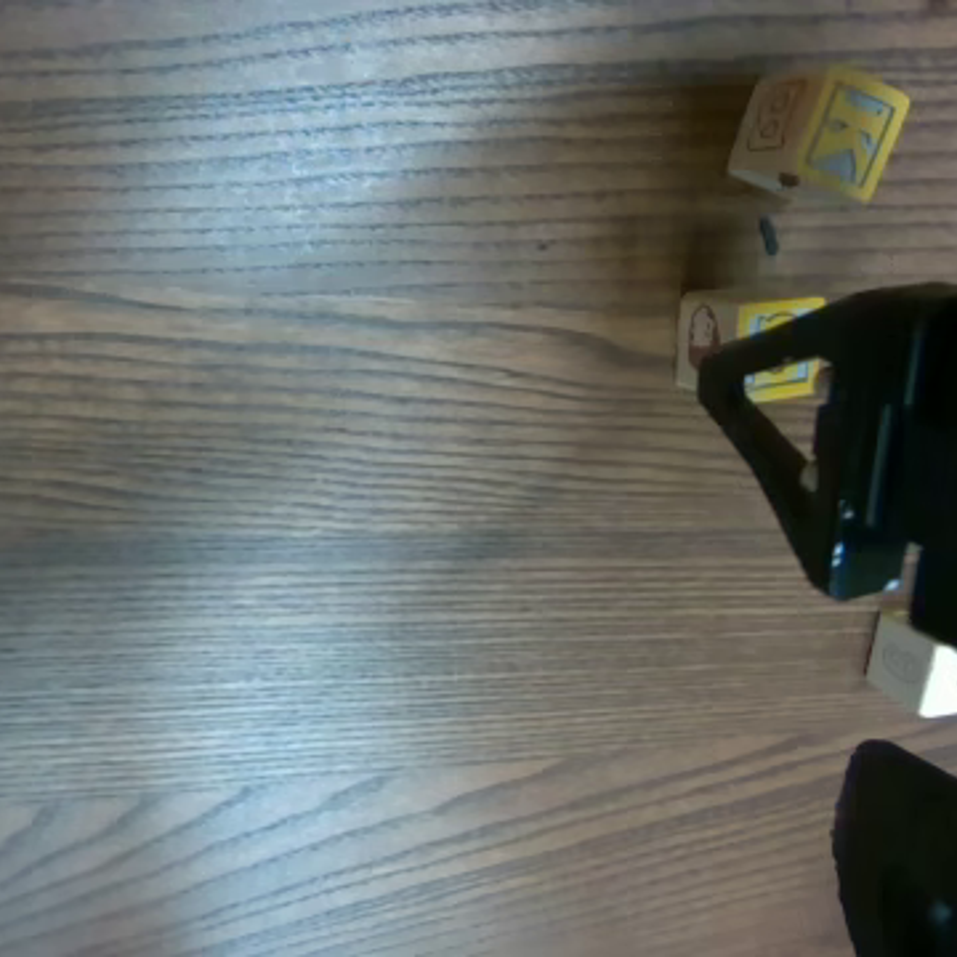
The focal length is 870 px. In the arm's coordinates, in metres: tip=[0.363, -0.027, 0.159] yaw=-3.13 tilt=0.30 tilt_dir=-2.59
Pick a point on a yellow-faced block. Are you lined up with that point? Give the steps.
Yellow-faced block: pixel (825, 118)
Where the gripper would land: (225, 427)
Error right in the image ≈ 0.163 m
Error up in the image ≈ 0.086 m
Image right, in the arm's axes = (cos(yaw), sin(yaw)) = (cos(-3.13), sin(-3.13)) = (-1.000, -0.012)
Image up, in the arm's axes = (-sin(yaw), cos(yaw)) = (0.012, -1.000)
Move = error right × image right + error up × image up = 0.163 × (-1.000, -0.012) + 0.086 × (0.012, -1.000) = (-0.162, -0.088) m
Target = tip + move = (0.363, -0.027) + (-0.162, -0.088) = (0.201, -0.115) m
Length of the move = √((-0.162)² + (-0.088)²) = 0.184 m
Lined up (within 0.02 m)? 0.184 ≥ 0.02, so no
